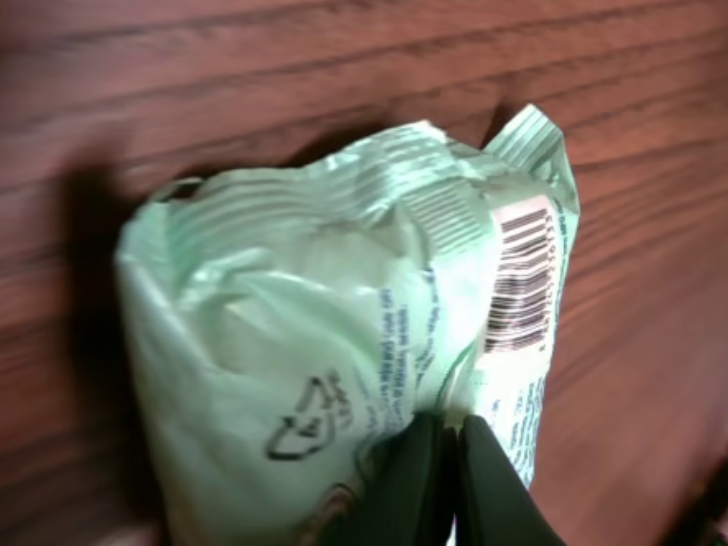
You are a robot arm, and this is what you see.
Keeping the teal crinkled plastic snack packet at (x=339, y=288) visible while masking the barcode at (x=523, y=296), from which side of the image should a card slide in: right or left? right
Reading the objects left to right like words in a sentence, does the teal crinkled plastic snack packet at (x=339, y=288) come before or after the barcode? before
